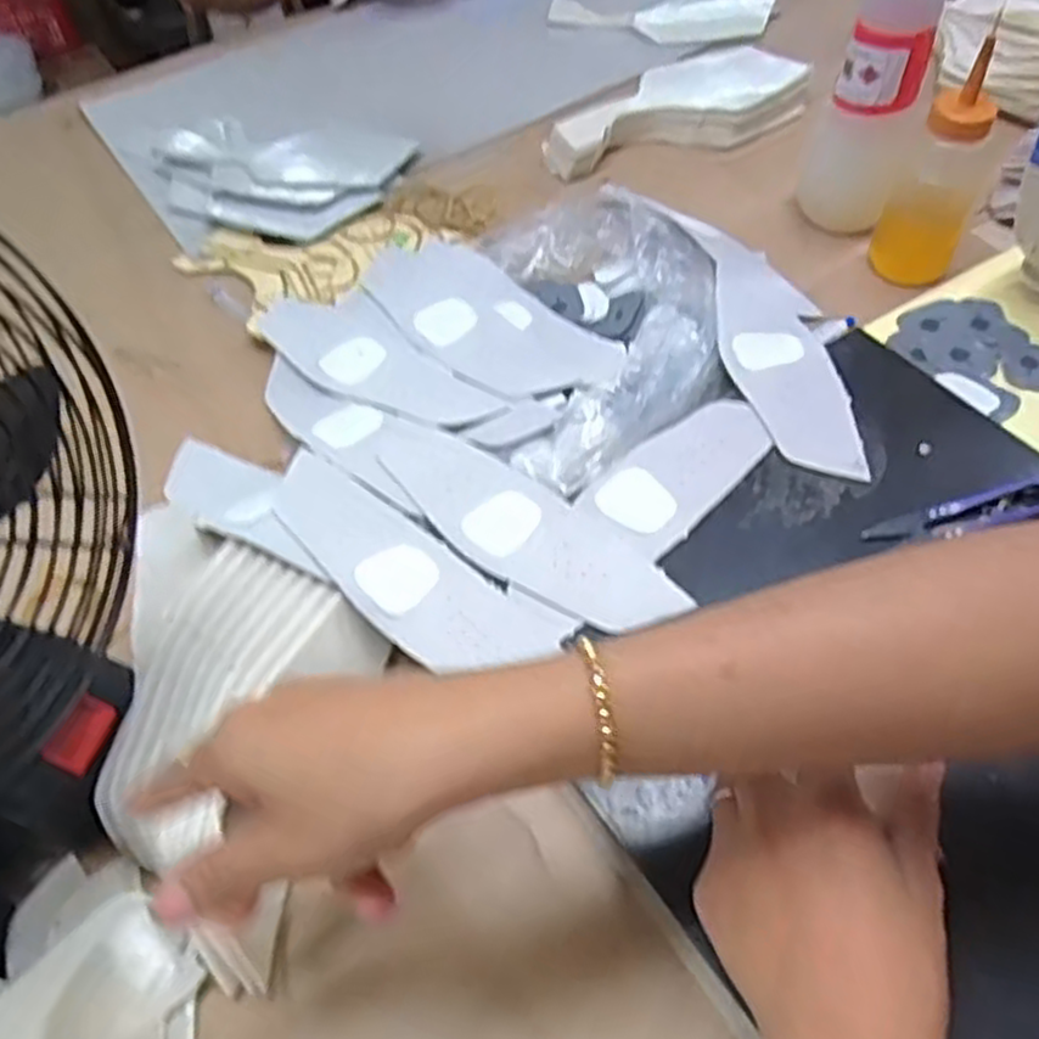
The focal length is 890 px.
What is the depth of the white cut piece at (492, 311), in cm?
57.3
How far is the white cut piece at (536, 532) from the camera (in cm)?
46.4
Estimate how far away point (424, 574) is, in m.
0.436
